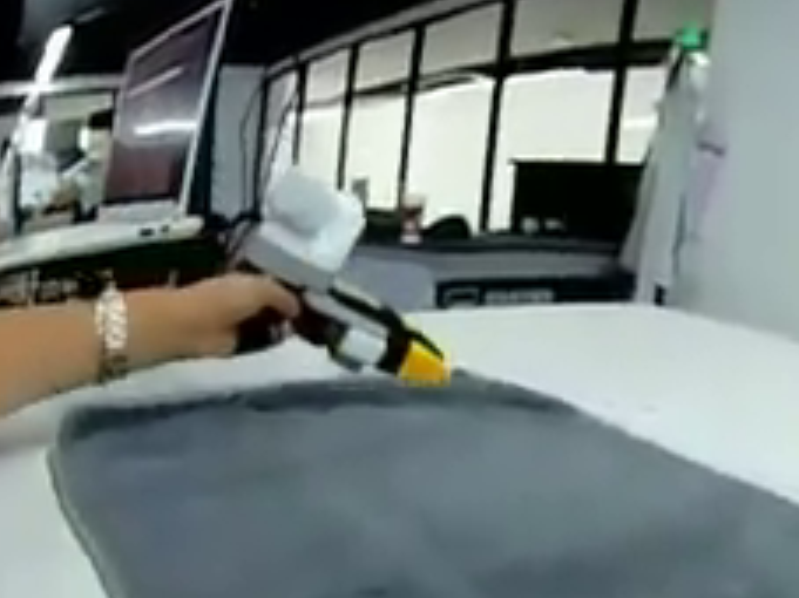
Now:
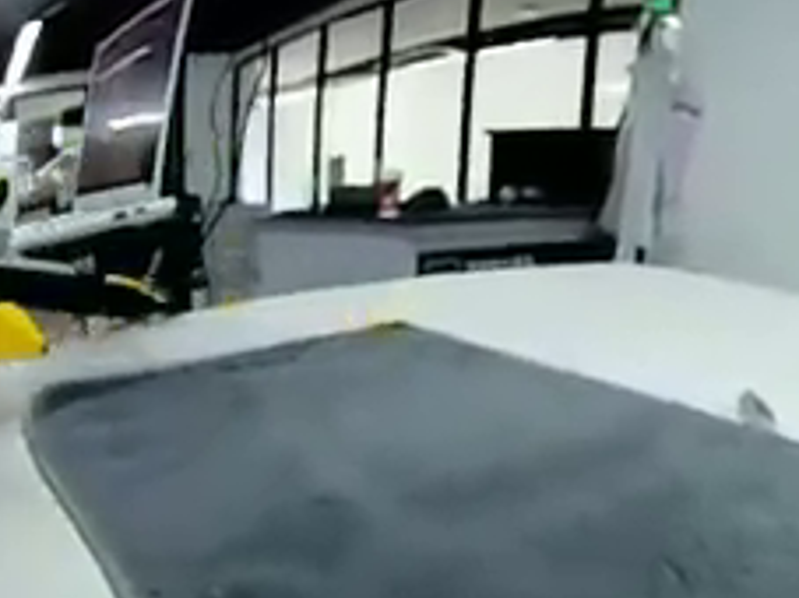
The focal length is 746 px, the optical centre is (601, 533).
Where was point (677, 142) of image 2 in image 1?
[700, 181]
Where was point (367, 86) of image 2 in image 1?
[394, 108]
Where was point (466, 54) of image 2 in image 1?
[494, 81]
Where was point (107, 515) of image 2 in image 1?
[123, 585]
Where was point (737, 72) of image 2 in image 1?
[764, 113]
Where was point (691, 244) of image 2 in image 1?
[708, 285]
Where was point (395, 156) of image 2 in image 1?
[419, 181]
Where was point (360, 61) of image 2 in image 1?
[388, 82]
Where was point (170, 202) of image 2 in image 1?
[197, 221]
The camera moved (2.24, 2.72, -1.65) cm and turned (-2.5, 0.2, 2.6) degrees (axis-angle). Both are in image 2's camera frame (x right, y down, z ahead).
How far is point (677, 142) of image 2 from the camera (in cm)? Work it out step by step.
Match in image 1: (700, 181)
Lens distortion: too large to triangulate
Depth ≈ 255.7 cm
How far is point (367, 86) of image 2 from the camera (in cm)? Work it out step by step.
Match in image 1: (394, 108)
Lens distortion: too large to triangulate
Depth ≈ 477.3 cm
